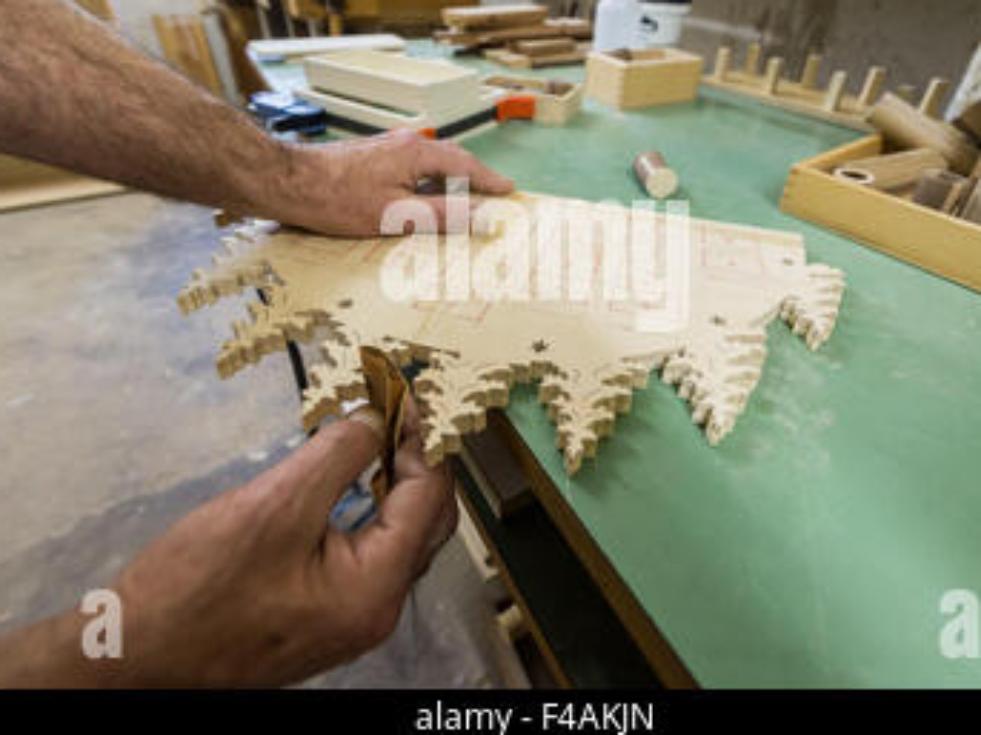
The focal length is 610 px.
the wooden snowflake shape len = 16.5 inches
